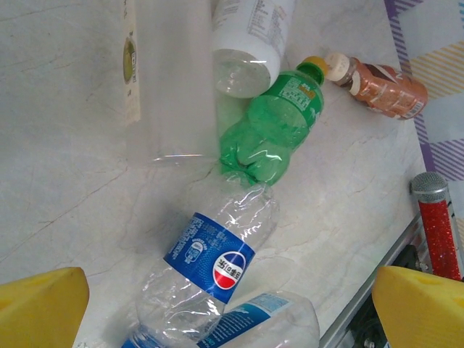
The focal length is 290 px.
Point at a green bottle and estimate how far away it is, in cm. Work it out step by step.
Pixel: (272, 134)
Edge pixels: (251, 101), (306, 135)
Size in the image = sqrt((306 - 251)^2 + (135 - 101)^2) = 65 px
True size ≈ 5.6 cm
Depth = focal length * true size / size in the image = 290 * 5.6 / 65 = 25.0 cm
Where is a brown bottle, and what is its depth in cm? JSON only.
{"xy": [384, 87], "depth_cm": 35.9}
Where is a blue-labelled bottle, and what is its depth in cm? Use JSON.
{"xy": [254, 319], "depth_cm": 22.5}
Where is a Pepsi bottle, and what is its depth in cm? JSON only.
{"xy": [210, 261], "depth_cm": 18.8}
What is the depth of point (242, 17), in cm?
20.8
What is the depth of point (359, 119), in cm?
40.8
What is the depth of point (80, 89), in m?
0.199
